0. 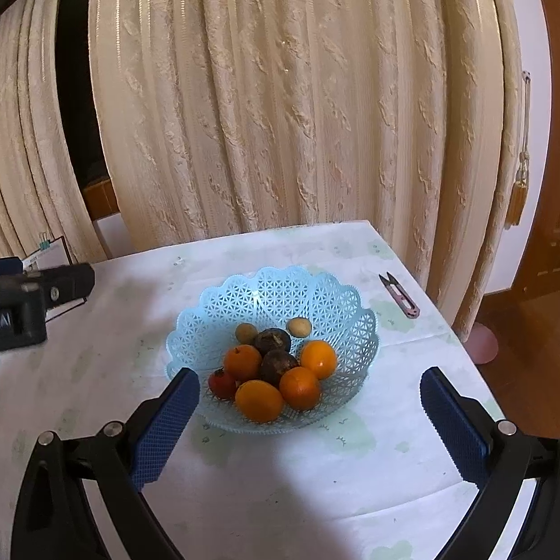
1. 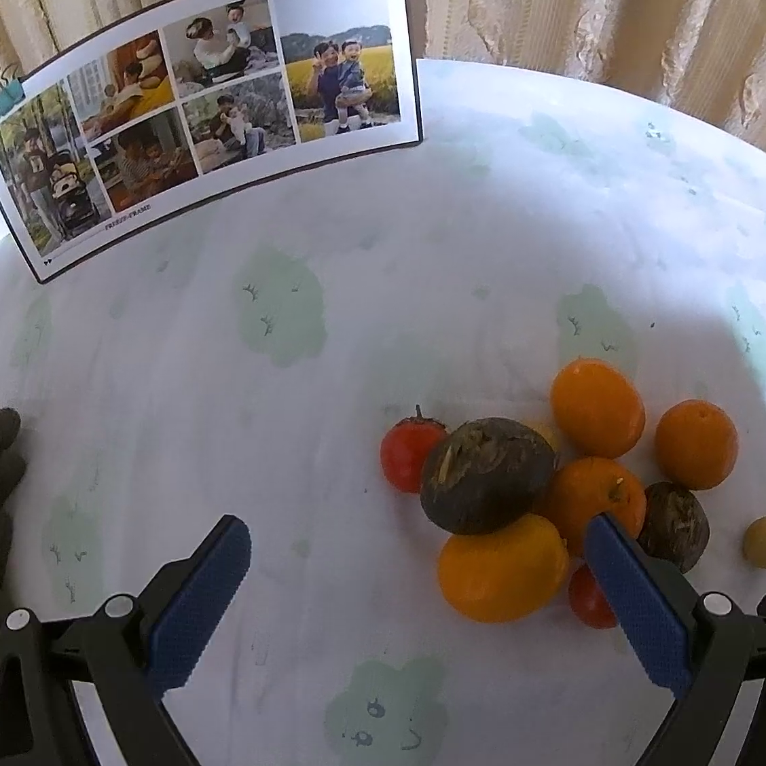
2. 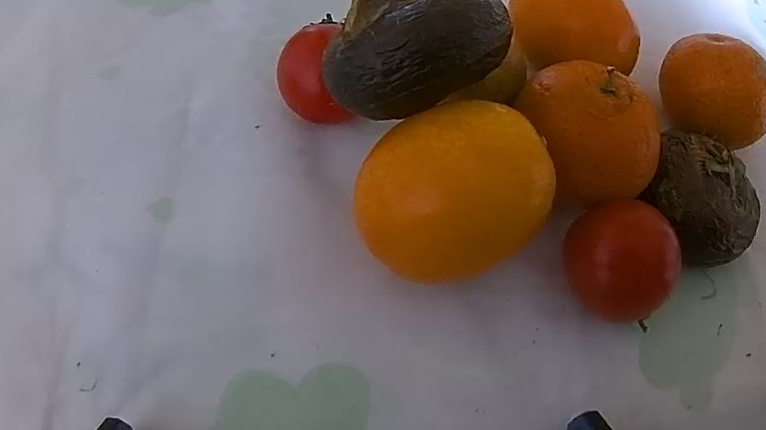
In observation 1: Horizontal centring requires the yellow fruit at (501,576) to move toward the left.
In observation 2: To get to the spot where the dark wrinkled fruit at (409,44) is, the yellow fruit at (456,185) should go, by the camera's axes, 0.9cm to the left, 2.7cm up and 0.2cm back.
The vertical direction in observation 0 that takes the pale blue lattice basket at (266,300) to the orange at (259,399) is down.
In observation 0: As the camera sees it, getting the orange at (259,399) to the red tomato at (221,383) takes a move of 4.1cm to the left, 0.3cm up and 2.9cm forward.
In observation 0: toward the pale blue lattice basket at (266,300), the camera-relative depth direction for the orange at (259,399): farther
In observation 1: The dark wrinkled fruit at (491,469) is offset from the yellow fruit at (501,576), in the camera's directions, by 0.5cm to the left, 3.3cm up and 0.1cm back.
